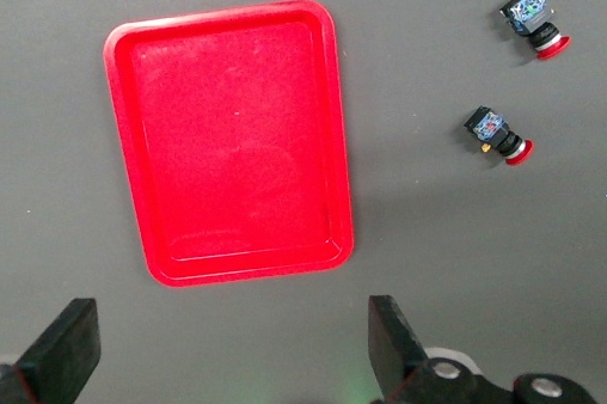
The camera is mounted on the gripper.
right of the claw: the red tray at pixel (231, 140)? Yes or no?
No.
Which way, up or down in its own camera frame, should the end effector shift to point directly at the red tray at pixel (231, 140)?
up
Tell me how much farther the gripper must advance to line up with the red tray at pixel (231, 140). Measure in inches. Roughly is fine. Just the number.
16
